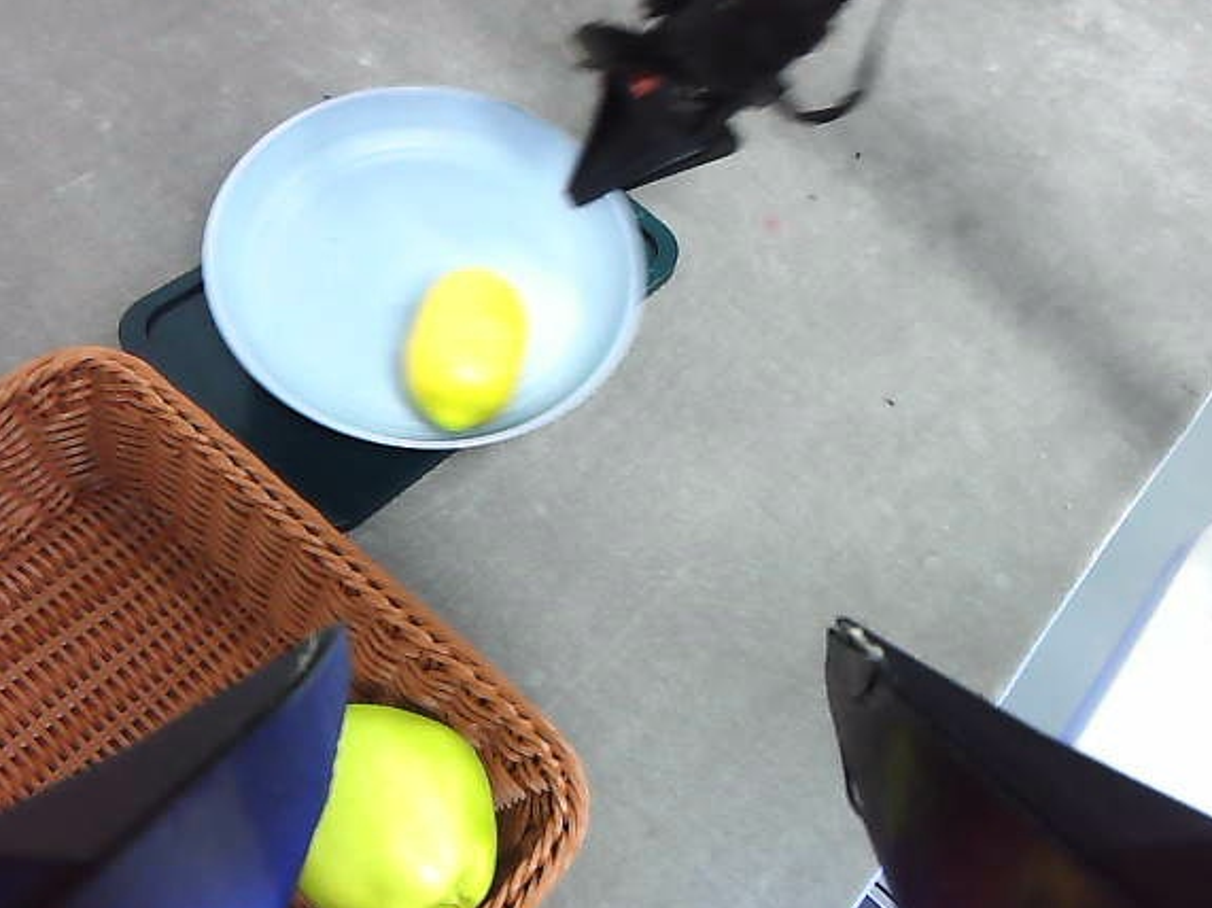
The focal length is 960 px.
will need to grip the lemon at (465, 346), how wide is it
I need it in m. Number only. 0.057
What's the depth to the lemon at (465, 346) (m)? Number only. 0.443
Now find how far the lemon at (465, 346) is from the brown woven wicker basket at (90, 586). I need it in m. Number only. 0.189
